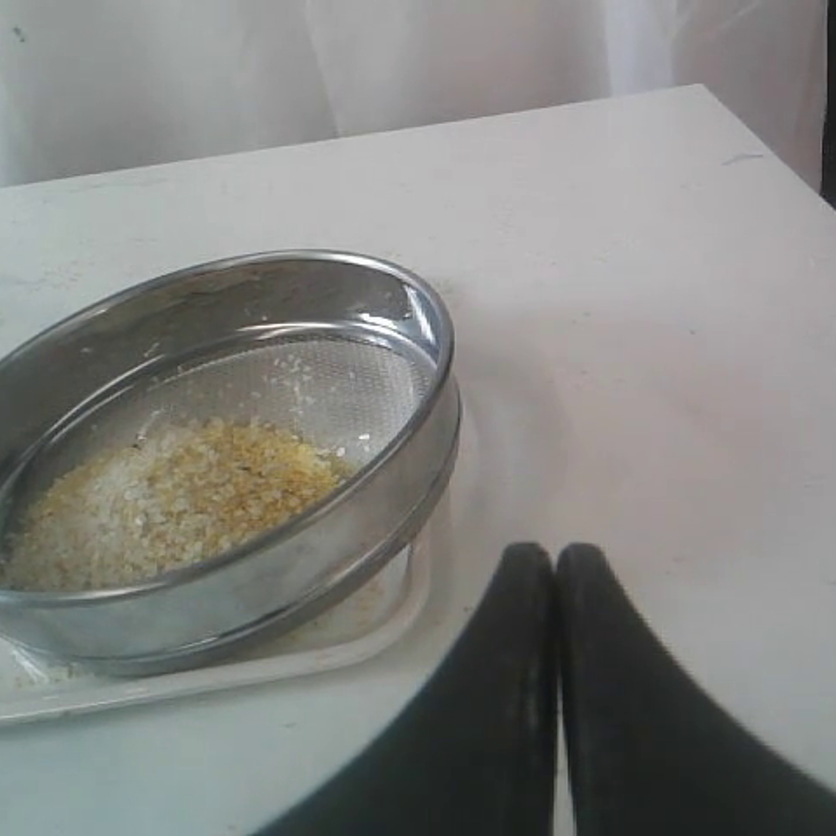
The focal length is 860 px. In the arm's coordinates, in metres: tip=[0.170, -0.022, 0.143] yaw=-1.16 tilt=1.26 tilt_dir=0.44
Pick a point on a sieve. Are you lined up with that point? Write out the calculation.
Sieve: pixel (246, 601)
Where the gripper would land if lowered vertically: below the image
Offset right in the image ~ -0.104 m
Offset up in the image ~ 0.103 m
Image right, in the arm's axes = (cos(yaw), sin(yaw)) = (cos(-1.16), sin(-1.16)) = (0.399, -0.917)
Image up, in the arm's axes = (-sin(yaw), cos(yaw)) = (0.917, 0.399)
Move = offset right * image right + offset up * image up = -0.104 * (0.399, -0.917) + 0.103 * (0.917, 0.399) = (0.053, 0.136) m
Goal = tip + move = (0.170, -0.022) + (0.053, 0.136) = (0.223, 0.114) m
Length of the move = sqrt(0.053**2 + 0.136**2) = 0.146 m
Lined up (within 0.02 m)? 0.146 >= 0.02, so no
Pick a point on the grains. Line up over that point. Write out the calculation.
Grains: pixel (159, 497)
Where the gripper would land if lowered vertically: below the image
Offset right in the image ~ -0.167 m
Offset up in the image ~ 0.178 m
Image right, in the arm's axes = (cos(yaw), sin(yaw)) = (cos(-1.16), sin(-1.16)) = (0.399, -0.917)
Image up, in the arm's axes = (-sin(yaw), cos(yaw)) = (0.917, 0.399)
Move = offset right * image right + offset up * image up = -0.167 * (0.399, -0.917) + 0.178 * (0.917, 0.399) = (0.097, 0.224) m
Goal = tip + move = (0.170, -0.022) + (0.097, 0.224) = (0.267, 0.202) m
Length of the move = sqrt(0.097**2 + 0.224**2) = 0.244 m
Lined up to begin with (within 0.02 m)? 0.244 >= 0.02, so no
